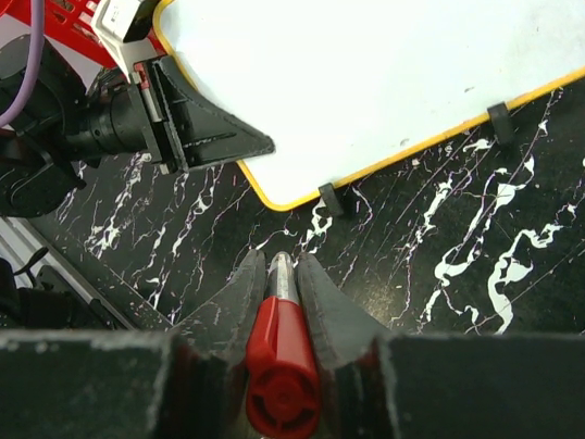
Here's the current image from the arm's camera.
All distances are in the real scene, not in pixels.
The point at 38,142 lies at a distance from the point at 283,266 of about 32.9 cm.
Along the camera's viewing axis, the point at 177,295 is 47.7 cm out.
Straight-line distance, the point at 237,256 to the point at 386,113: 21.0 cm.
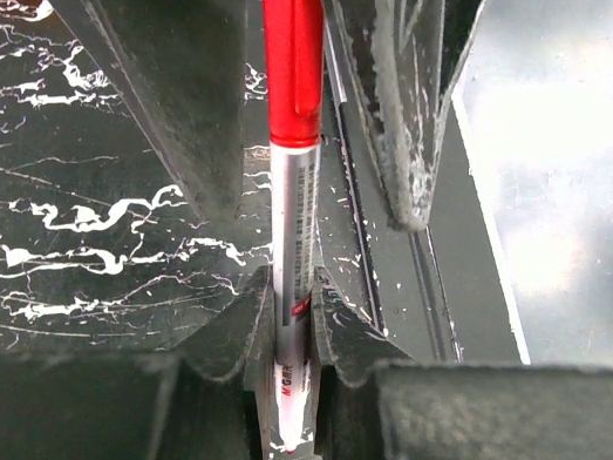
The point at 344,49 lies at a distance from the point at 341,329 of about 5.5 cm.
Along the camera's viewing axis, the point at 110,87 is 42.0 cm out.
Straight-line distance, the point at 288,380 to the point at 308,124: 8.2 cm.
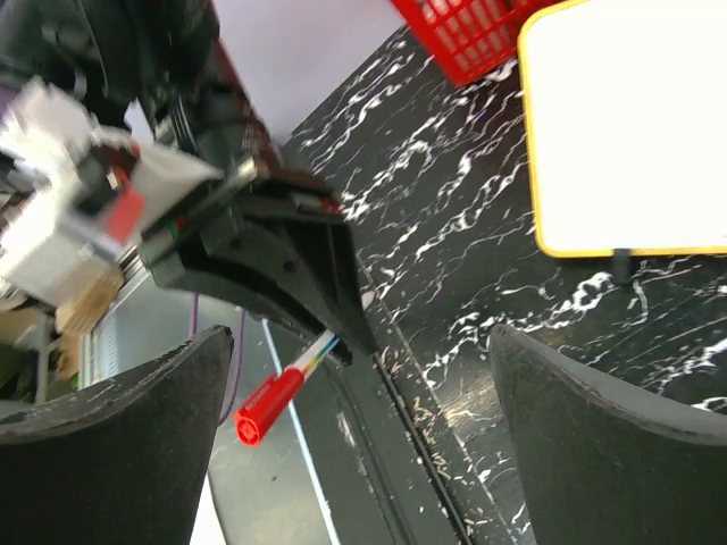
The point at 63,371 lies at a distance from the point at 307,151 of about 243.1 cm.
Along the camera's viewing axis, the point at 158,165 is 16.5 cm out.
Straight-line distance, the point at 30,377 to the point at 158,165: 297.7 cm.
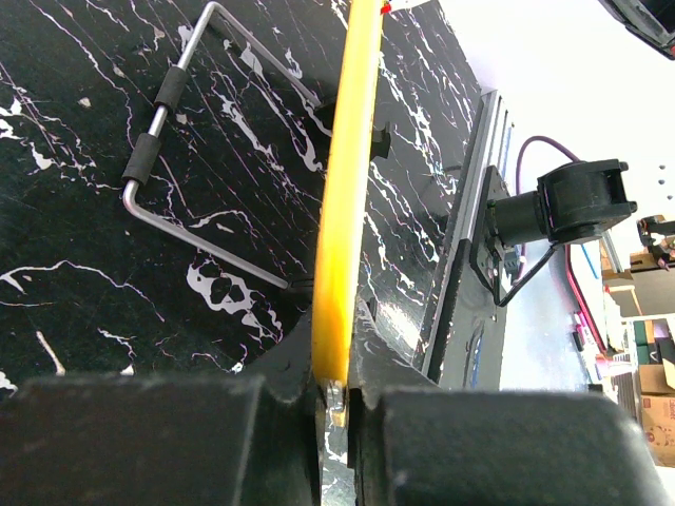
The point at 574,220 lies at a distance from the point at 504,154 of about 25.6 cm.
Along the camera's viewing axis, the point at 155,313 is 19.6 cm out.
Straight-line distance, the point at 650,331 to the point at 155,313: 431.0 cm.
